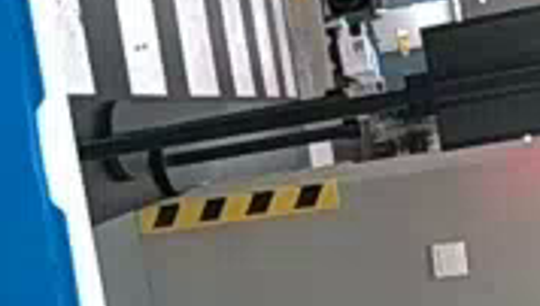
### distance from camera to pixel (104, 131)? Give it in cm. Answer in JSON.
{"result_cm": 250}

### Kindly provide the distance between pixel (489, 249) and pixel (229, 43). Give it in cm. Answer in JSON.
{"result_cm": 246}

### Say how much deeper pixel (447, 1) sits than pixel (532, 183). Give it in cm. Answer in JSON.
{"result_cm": 917}

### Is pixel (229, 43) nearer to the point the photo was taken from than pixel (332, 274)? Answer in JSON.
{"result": false}

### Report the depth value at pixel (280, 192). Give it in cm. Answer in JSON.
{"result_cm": 252}

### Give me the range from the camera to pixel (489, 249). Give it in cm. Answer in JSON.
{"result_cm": 237}

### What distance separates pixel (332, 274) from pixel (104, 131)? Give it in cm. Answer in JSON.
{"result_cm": 100}

